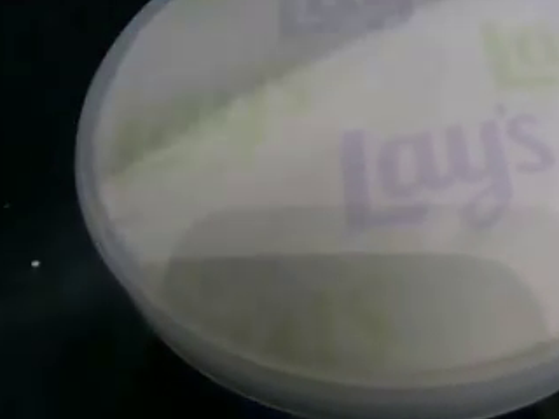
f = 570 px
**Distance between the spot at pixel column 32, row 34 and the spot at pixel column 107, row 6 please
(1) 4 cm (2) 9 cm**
(1)

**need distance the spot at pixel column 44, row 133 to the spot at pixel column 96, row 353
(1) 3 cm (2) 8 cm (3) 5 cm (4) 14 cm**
(4)

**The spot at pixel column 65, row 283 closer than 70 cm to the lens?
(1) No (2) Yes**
(2)

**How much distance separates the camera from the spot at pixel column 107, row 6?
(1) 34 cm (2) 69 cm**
(1)

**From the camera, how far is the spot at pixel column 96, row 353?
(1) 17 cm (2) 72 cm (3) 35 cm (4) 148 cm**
(3)

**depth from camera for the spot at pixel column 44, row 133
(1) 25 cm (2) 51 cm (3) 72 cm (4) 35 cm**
(4)

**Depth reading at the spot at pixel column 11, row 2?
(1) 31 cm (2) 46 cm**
(1)

